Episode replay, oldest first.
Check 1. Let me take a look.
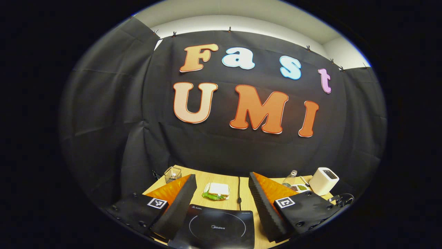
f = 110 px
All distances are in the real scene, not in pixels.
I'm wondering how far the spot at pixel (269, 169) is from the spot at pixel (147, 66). 132.5 centimeters
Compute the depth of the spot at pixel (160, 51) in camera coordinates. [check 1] 62.7 centimeters
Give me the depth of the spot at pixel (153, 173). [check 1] 74.1 centimeters
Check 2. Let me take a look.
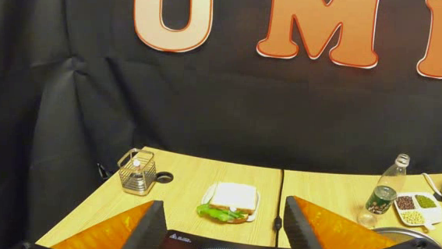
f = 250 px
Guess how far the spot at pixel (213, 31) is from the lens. 66.0 centimeters
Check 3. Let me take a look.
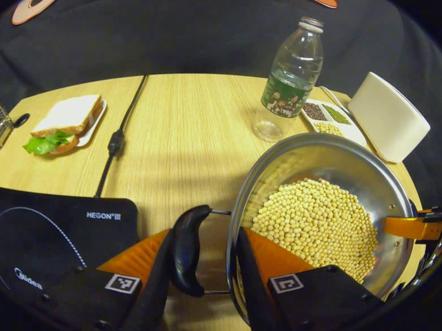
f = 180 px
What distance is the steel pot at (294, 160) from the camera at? 19.7 centimeters
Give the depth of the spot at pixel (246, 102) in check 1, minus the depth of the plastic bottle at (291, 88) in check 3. 45.0 centimeters
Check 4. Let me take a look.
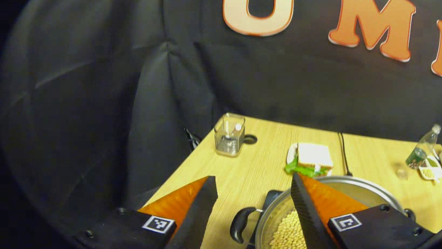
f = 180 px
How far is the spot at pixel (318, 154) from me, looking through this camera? 37.7 centimeters
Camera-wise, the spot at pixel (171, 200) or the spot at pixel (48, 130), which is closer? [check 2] The spot at pixel (171, 200)
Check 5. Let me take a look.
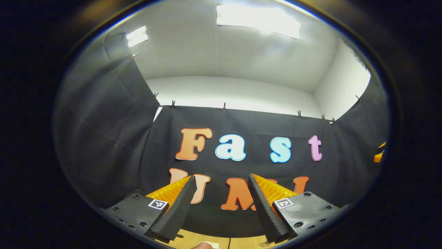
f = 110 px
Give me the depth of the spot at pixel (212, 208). 45.9 centimeters
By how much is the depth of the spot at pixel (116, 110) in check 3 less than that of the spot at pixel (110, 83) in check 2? 54.4 centimeters
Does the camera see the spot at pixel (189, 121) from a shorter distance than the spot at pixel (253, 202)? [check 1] No
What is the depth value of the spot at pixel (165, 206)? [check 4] 10.1 centimeters
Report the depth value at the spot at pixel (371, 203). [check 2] 47.5 centimeters
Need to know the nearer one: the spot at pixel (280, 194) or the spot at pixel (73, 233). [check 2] The spot at pixel (73, 233)
